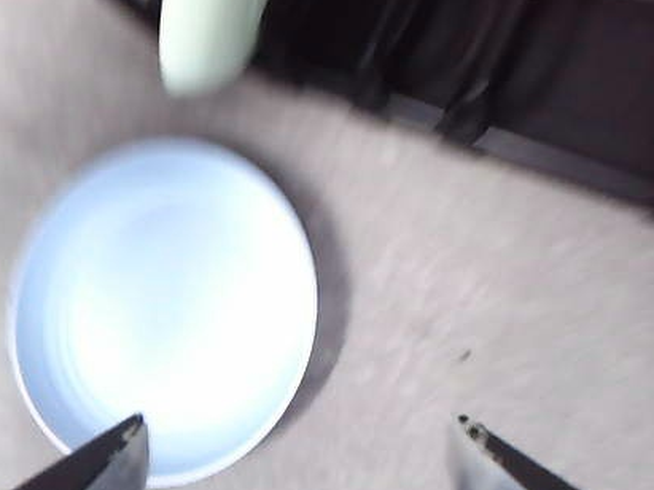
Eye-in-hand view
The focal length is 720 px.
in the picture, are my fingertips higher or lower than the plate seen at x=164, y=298 Lower.
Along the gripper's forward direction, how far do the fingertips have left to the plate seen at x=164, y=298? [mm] Approximately 300mm.
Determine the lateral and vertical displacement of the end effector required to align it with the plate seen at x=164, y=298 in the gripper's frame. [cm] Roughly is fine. 9cm left, 9cm down.
